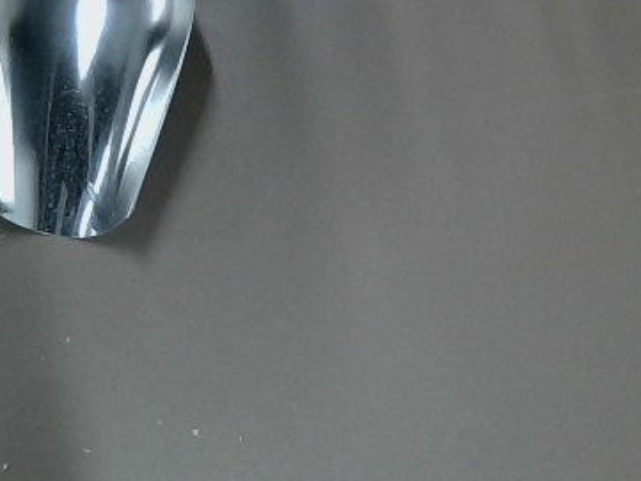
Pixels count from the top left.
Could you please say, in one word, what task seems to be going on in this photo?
Scooping
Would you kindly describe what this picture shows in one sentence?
A shiny, curved metal piece that looks like a scoop reaches in from the top left over a mostly bare grey surface with a few pale specks.
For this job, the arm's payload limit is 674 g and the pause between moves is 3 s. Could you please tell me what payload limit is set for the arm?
674 g
Between the metal scoop located at (75, 71) and the spot at (554, 288), how much farther out is the latter? Use m. Answer in JSON.
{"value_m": 0.052}
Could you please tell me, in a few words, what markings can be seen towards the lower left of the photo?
Small, scattered pale specks
The spot at (586, 100) to the spot at (457, 208), how far? Use m. Answer in JSON.
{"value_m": 0.077}
